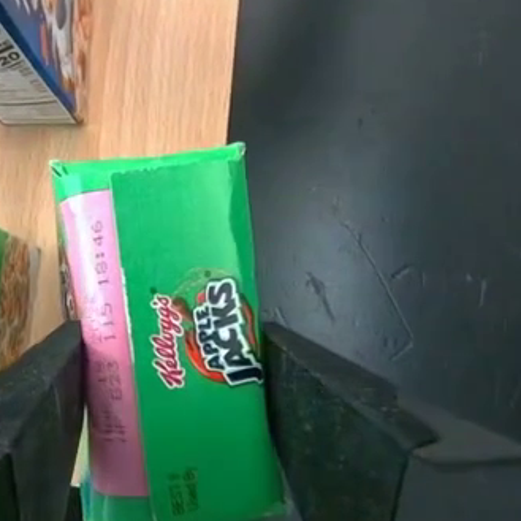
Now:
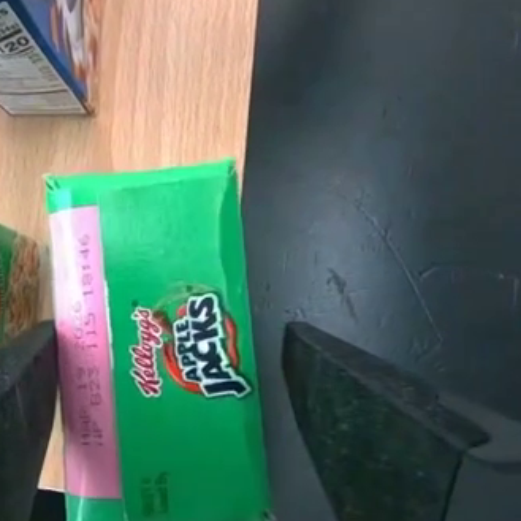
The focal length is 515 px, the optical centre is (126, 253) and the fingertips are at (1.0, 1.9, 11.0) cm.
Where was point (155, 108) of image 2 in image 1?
[141, 118]
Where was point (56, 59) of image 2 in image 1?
[45, 72]
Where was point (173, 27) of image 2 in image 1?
[158, 43]
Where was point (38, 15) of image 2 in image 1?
[28, 32]
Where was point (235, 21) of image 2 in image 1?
[215, 38]
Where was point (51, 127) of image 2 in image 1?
[42, 136]
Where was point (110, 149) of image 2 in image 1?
[98, 156]
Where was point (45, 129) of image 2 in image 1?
[36, 137]
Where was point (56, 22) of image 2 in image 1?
[45, 39]
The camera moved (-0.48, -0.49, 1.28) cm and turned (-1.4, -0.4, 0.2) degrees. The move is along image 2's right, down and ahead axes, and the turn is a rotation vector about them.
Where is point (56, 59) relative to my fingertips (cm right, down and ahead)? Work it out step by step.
Same point in image 1: (45, 72)
Lens distortion: small
With the camera's turn undone = (45, 72) rotated by (1.4, 0.4, -0.2) degrees = (47, 58)
Parallax in x = 47 − 56 = -9 px, too small to triangulate
Depth by eye ≈ 17.4 cm
Right of the camera = (x − centre x) × depth ÷ focal length = (56 − 126) × 17.4 ÷ 515 = -2.4 cm
Down from the camera = (y − centre y) × depth ÷ focal length = (59 − 253) × 17.4 ÷ 515 = -6.6 cm
From the fingertips = (right, down, depth) − fingertips = (-2.4, -6.6, 17.4) − (1.0, 1.9, 11.0) = (-3.4, -8.5, 6.4) cm
Between the fingers? no
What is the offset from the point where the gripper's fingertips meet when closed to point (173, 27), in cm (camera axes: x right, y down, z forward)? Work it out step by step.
Same point in image 1: (158, 43)
Lens distortion: small
With the camera's turn undone = (158, 43) rotated by (1.4, 0.4, -0.2) degrees = (161, 28)
Parallax in x = 161 − 173 = -12 px
Pixels from centre = 161 − 126 = 35 px
Depth = (focal length × move right − pixels from centre × move ahead) ÷ parallax = (515 × (-0.48) − 35 × 1.28) ÷ (-12) = (-247.2 − 44.8) ÷ (-12) = -292 ÷ (-12) = 24.3 cm
Right of the camera = (x − centre x) × depth ÷ focal length = (173 − 126) × 24.3 ÷ 515 = 2.2 cm
Down from the camera = (y − centre y) × depth ÷ focal length = (27 − 253) × 24.3 ÷ 515 = -10.7 cm
From the fingertips = (right, down, depth) − fingertips = (2.2, -10.7, 24.3) − (1.0, 1.9, 11.0) = (1.2, -12.6, 13.3) cm
Between the fingers? no
